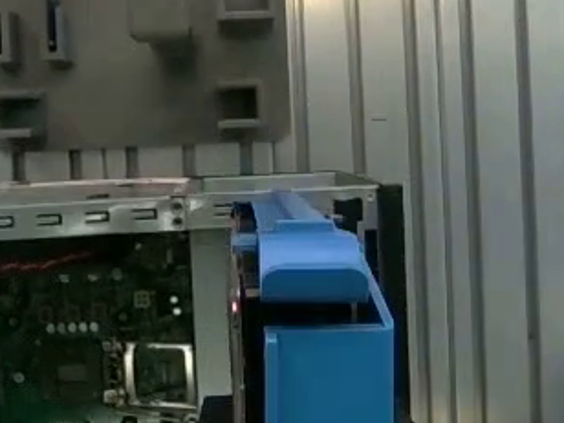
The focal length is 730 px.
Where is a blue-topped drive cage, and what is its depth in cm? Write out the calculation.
Pixel: (314, 299)
Edges: (247, 351), (393, 334)
Size in the image = √((393 − 247)² + (351 − 334)²) = 147 px
Actual size ≈ 2.3 cm
Distance from the camera = focal length × actual size / size in the image = 730 × 2.3 / 147 = 11.4 cm
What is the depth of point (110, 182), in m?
0.489
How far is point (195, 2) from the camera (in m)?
0.502
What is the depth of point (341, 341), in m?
0.108
